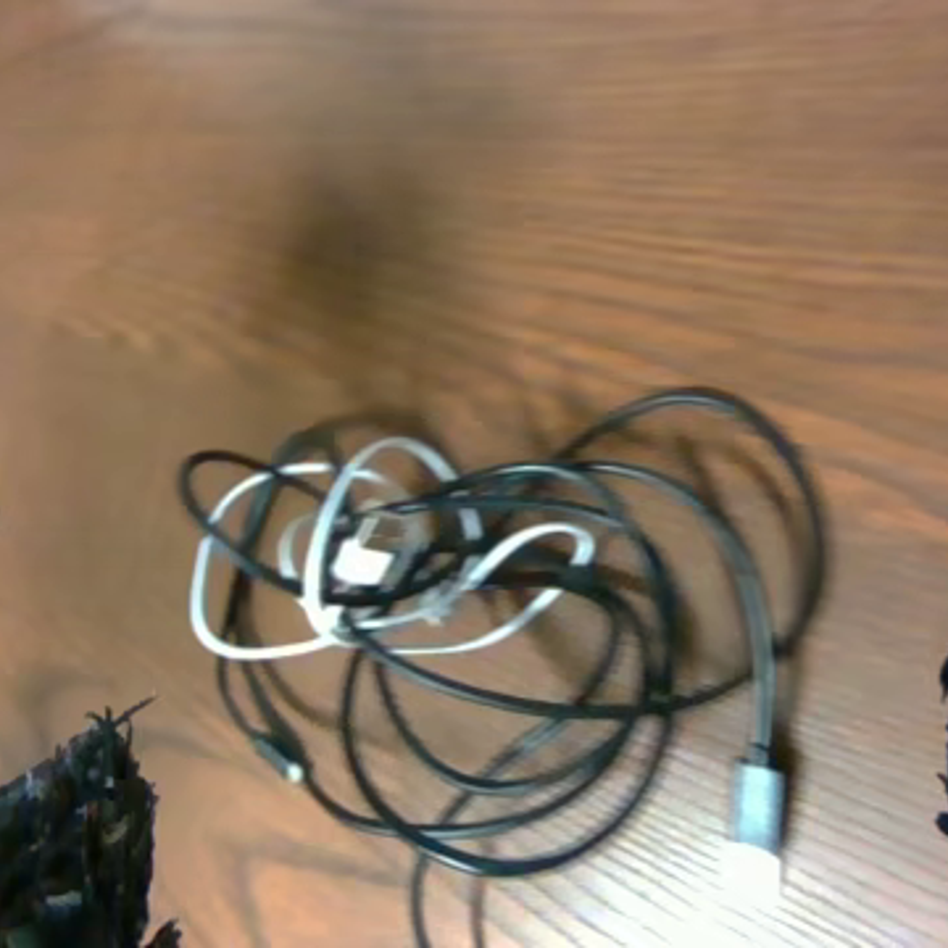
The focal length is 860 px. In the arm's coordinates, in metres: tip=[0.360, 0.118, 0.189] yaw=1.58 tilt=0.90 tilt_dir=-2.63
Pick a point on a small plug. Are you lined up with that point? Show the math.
Small plug: at (762, 780)
Where the gripper would land if lowered straight down: (863, 773)
Error right in the image: about -0.028 m
Error up in the image: about -0.003 m
Image right, in the arm's axes = (cos(yaw), sin(yaw)) = (cos(1.58), sin(1.58)) = (-0.009, 1.000)
Image up, in the arm's axes = (-sin(yaw), cos(yaw)) = (-1.000, -0.009)
Move = error right * image right + error up * image up = -0.028 * (-0.009, 1.000) + (-0.003) * (-1.000, -0.009) = (0.003, -0.028) m
New position = tip + move = (0.360, 0.118) + (0.003, -0.028) = (0.363, 0.090) m
Length of the move = sqrt(0.003^2 + (-0.028)^2) = 0.028 m
Lined up (within 0.02 m)? 0.028 >= 0.02, so no
